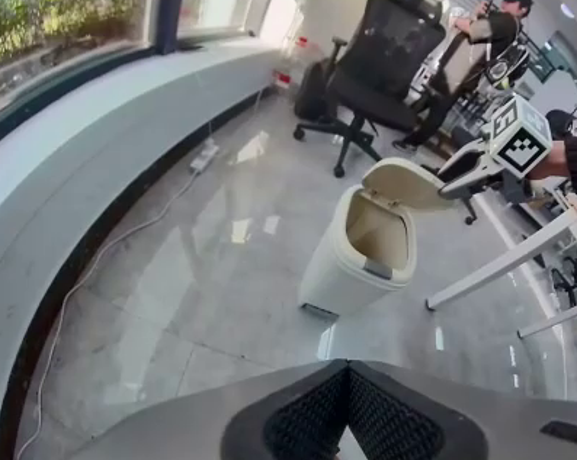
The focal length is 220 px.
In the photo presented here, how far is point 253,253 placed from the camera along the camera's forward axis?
81.8 centimetres

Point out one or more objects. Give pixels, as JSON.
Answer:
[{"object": "bin", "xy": [364, 256]}]

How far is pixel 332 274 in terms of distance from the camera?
1.574 ft

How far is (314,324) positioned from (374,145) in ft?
4.941

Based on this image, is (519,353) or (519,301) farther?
(519,301)

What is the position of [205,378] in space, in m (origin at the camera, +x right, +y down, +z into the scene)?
(-0.253, 0.406, 0.545)

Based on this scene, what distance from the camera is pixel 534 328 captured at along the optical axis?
29.52 inches

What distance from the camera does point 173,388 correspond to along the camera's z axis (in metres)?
0.508

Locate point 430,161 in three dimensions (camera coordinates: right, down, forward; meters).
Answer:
(1.378, -0.727, 1.864)

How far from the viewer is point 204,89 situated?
35.90 inches

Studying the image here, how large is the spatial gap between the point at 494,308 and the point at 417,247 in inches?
27.65

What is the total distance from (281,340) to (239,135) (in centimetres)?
106.9

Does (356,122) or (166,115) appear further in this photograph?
(356,122)

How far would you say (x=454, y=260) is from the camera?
1.086 metres

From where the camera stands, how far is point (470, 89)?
3.928 ft

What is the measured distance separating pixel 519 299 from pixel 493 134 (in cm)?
182.2

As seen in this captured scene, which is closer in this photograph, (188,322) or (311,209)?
(188,322)

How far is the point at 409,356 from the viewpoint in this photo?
0.685 metres
